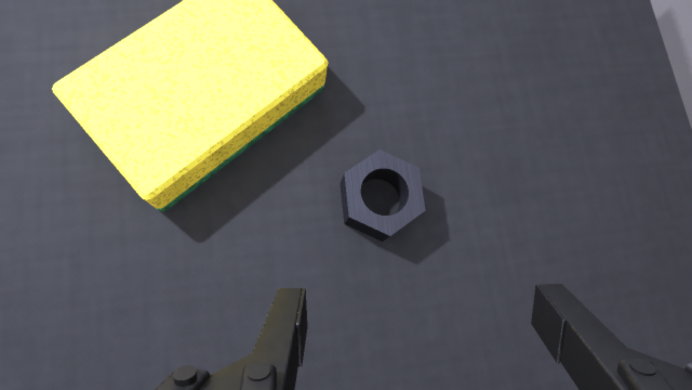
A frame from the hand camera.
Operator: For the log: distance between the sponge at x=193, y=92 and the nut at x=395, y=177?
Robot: 0.108 metres.
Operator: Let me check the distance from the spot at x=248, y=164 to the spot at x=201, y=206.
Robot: 0.032 metres.
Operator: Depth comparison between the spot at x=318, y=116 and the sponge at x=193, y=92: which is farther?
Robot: The spot at x=318, y=116.
